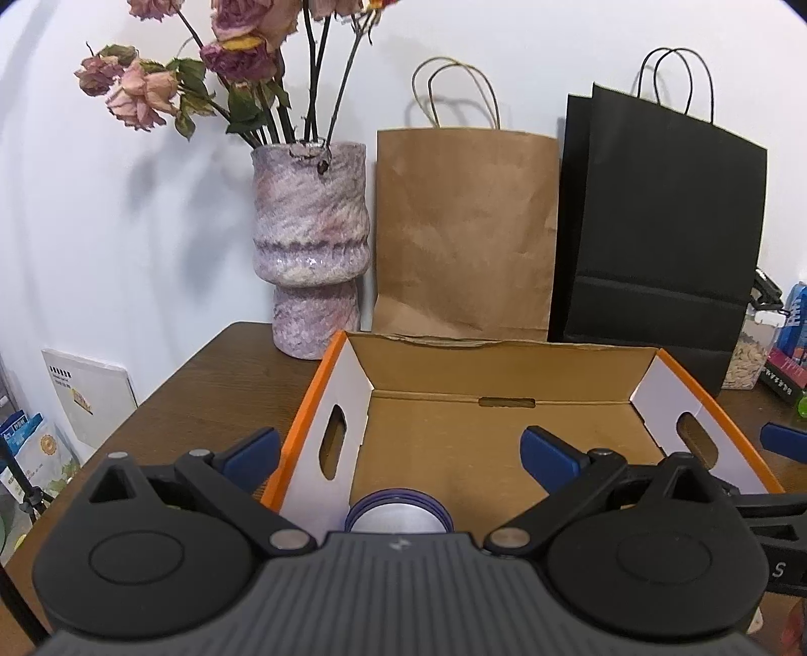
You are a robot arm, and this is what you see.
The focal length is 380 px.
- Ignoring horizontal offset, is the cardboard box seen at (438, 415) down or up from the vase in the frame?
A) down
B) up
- A
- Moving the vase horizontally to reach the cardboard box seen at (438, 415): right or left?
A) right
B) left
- A
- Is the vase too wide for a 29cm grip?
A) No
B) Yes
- A
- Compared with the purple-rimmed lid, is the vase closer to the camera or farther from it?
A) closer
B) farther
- B
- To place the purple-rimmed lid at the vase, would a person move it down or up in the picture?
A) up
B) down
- A
